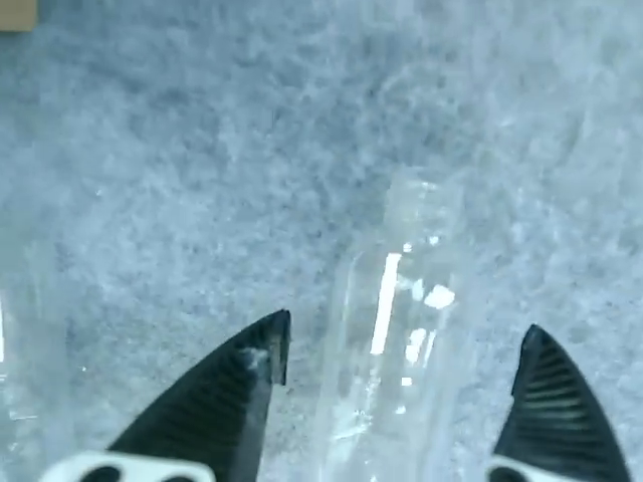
Q1. How far is the uncapped bottle at 397,301 from pixel 164,172? Measure in centimetres. No need to be exact. Format: JSON
A1. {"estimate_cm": 8}

Q2. Where along the depth axis is the uncapped bottle at 397,301, counting from the camera? Measure in centimetres. No need to be exact. Format: JSON
A2. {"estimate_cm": 15}

Q3. Checking: how far is pixel 448,425 from my camera right now? Measure in centimetres. No need to be exact. Format: JSON
A3. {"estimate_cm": 17}

